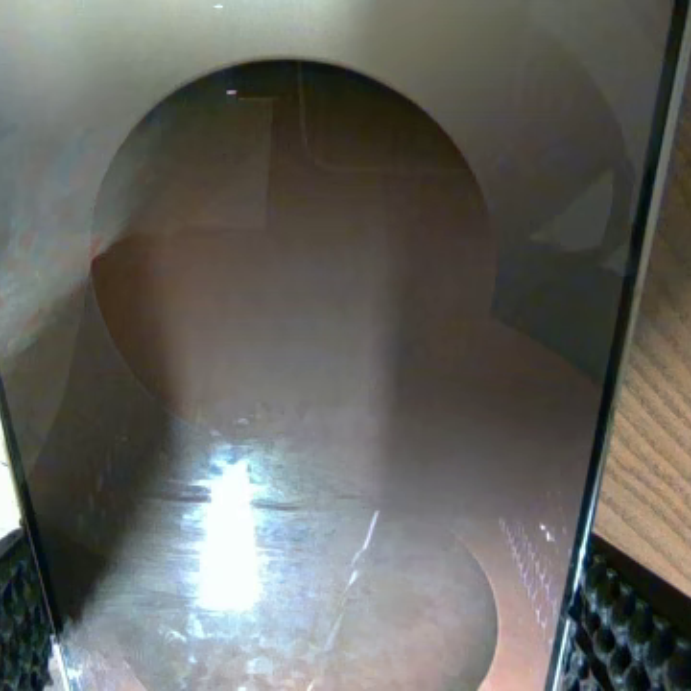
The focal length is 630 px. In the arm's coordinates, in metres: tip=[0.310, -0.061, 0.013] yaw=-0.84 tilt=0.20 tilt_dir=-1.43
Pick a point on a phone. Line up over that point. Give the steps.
Phone: pixel (304, 202)
Where the gripper would land: (313, 566)
Error right in the image: about -0.001 m
Error up in the image: about 0.057 m
Image right, in the arm's axes = (cos(yaw), sin(yaw)) = (cos(-0.84), sin(-0.84)) = (0.667, -0.745)
Image up, in the arm's axes = (-sin(yaw), cos(yaw)) = (0.745, 0.667)
Move = error right * image right + error up * image up = -0.001 * (0.667, -0.745) + 0.057 * (0.745, 0.667) = (0.042, 0.039) m
Target = tip + move = (0.310, -0.061) + (0.042, 0.039) = (0.352, -0.022) m
Length of the move = sqrt(0.042^2 + 0.039^2) = 0.057 m
Lined up to begin with (within 0.02 m)? 0.057 >= 0.02, so no
